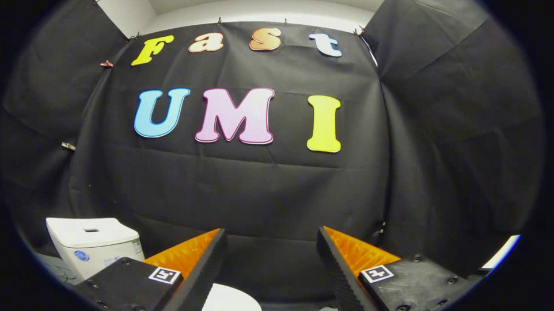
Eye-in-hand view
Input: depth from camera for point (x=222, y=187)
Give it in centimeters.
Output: 80.0cm
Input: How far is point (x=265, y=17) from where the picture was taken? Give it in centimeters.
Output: 137.9cm
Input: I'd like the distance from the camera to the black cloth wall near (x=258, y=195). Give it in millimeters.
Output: 784mm
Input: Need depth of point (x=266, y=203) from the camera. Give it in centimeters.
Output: 77.7cm
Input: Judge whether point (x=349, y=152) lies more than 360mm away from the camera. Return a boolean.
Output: true
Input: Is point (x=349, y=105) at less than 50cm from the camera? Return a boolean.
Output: false
